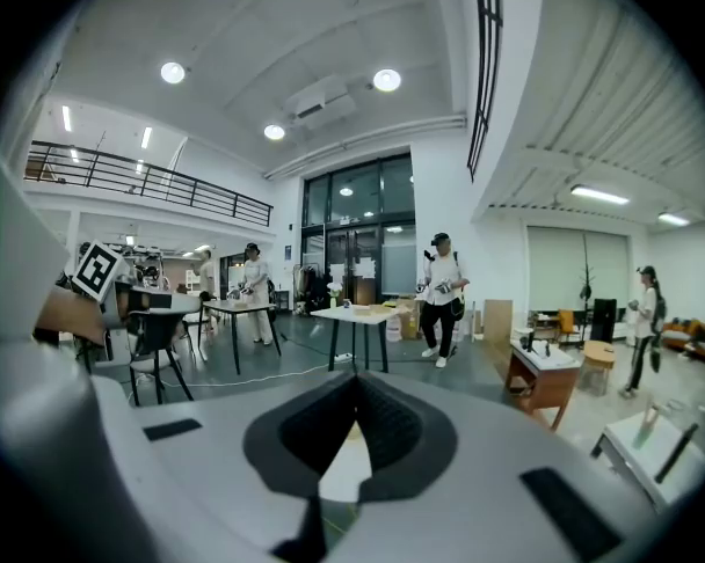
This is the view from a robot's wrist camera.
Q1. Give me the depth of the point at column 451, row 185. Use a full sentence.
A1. In camera coordinates, the point at column 451, row 185 has a depth of 3.23 m.

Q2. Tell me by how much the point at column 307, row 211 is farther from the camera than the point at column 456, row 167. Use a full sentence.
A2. The additional distance from the camera to the point at column 307, row 211, beyond the point at column 456, row 167, is 2.16 m.

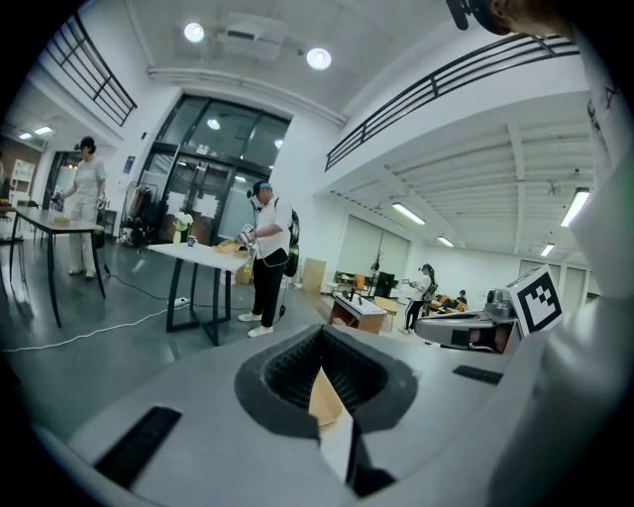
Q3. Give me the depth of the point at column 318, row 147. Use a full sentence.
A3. In camera coordinates, the point at column 318, row 147 has a depth of 3.65 m.

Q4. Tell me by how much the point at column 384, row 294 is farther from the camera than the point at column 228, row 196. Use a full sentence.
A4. The additional distance from the camera to the point at column 384, row 294, beyond the point at column 228, row 196, is 1.68 m.

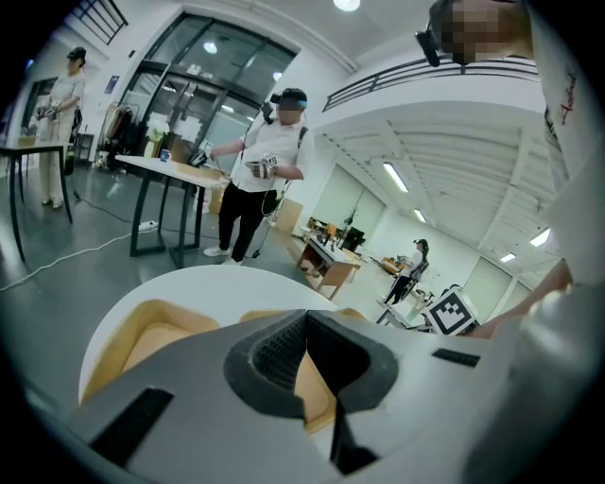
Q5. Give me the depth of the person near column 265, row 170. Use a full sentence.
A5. In camera coordinates, the person near column 265, row 170 has a depth of 0.84 m.

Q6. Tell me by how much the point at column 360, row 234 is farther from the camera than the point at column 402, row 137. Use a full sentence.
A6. The additional distance from the camera to the point at column 360, row 234, beyond the point at column 402, row 137, is 3.20 m.

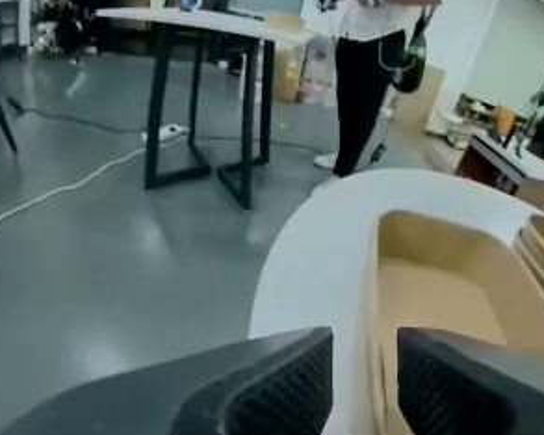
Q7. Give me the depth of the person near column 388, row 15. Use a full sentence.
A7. In camera coordinates, the person near column 388, row 15 has a depth of 0.92 m.

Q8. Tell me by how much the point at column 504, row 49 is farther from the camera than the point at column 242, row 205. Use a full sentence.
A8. The additional distance from the camera to the point at column 504, row 49, beyond the point at column 242, row 205, is 1.28 m.

